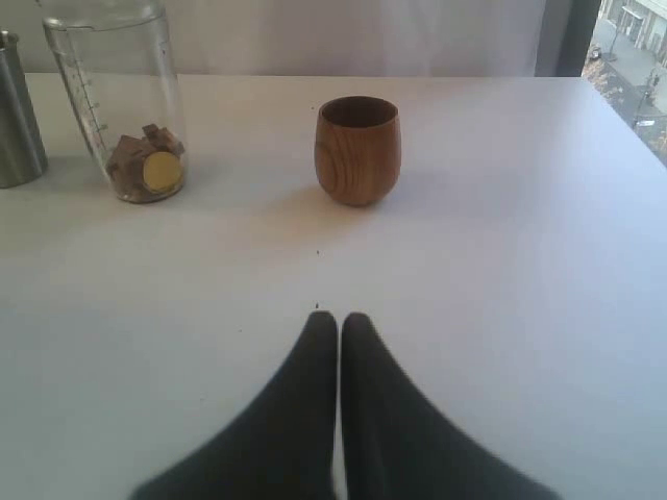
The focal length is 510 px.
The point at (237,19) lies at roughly 26.9 inches from the camera.
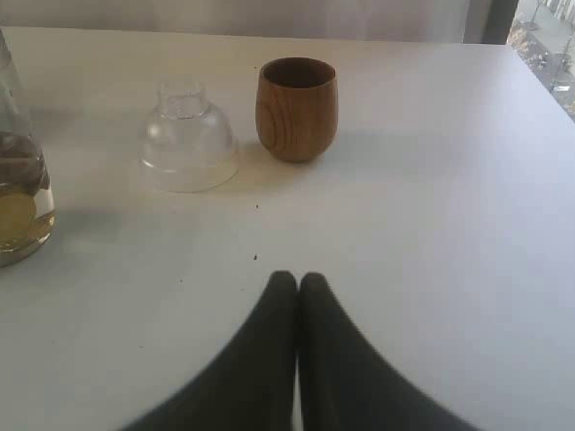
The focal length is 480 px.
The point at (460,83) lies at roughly 23.1 inches from the camera.
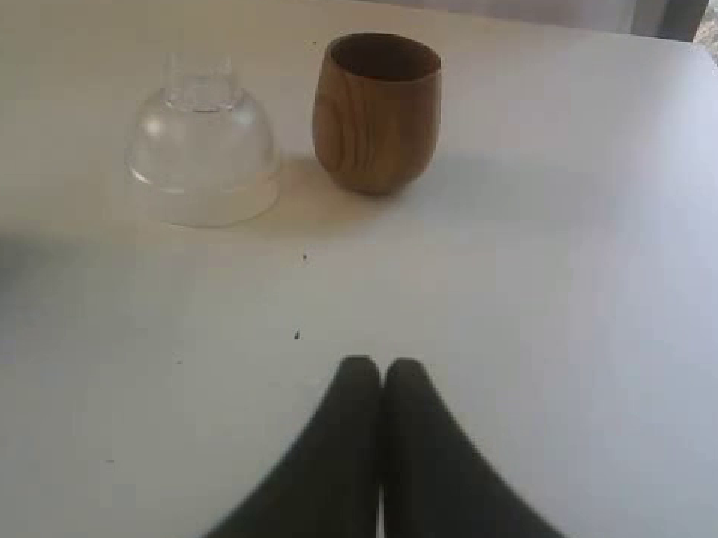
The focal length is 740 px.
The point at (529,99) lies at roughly 22.2 inches from the camera.
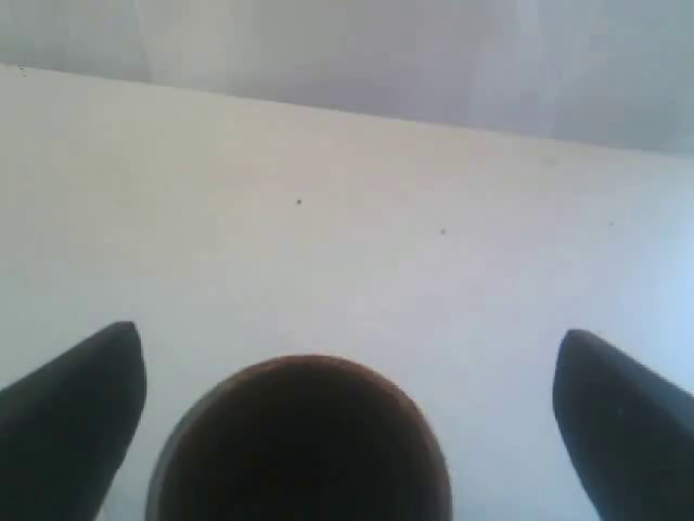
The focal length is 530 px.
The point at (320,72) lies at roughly 15.4 inches from the camera.
